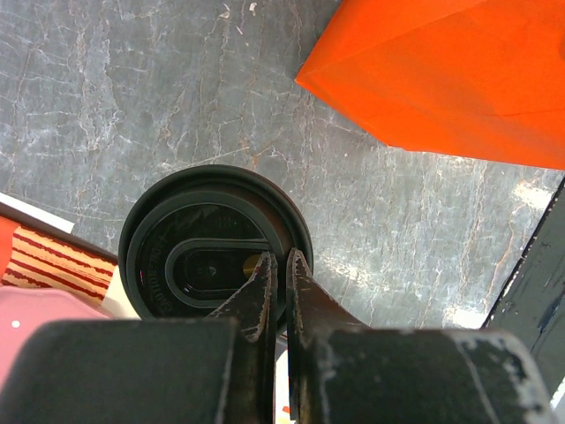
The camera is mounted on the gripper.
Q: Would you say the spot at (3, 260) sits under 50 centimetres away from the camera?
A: yep
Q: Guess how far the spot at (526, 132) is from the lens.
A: 14.8 centimetres
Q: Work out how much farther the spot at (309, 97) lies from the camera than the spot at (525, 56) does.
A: 21.5 centimetres
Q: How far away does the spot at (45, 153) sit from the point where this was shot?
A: 31.0 centimetres
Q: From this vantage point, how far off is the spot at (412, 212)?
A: 34.6 centimetres
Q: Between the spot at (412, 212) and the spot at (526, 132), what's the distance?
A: 20.3 centimetres
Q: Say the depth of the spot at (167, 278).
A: 14.7 centimetres
